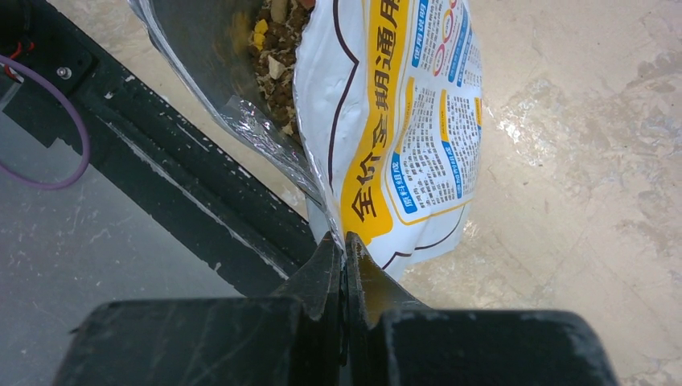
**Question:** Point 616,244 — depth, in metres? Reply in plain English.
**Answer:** By my estimate, point 616,244 is 0.397 m from the camera.

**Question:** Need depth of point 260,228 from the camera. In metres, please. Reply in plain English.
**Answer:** Point 260,228 has a depth from the camera of 0.401 m.

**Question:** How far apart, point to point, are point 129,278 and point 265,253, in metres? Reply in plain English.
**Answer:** The 3D distance between point 129,278 and point 265,253 comes to 0.164 m.

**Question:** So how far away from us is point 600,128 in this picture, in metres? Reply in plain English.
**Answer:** Point 600,128 sits 0.389 m from the camera.

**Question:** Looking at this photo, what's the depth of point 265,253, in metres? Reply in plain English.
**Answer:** From the viewpoint of this photo, point 265,253 is 0.401 m away.

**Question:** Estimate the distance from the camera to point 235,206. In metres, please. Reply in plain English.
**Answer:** The camera sees point 235,206 at a depth of 0.401 m.

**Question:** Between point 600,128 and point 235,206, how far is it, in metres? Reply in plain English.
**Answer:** The straight-line distance between point 235,206 and point 600,128 is 0.423 m.

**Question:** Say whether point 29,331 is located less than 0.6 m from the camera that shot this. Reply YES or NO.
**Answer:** YES

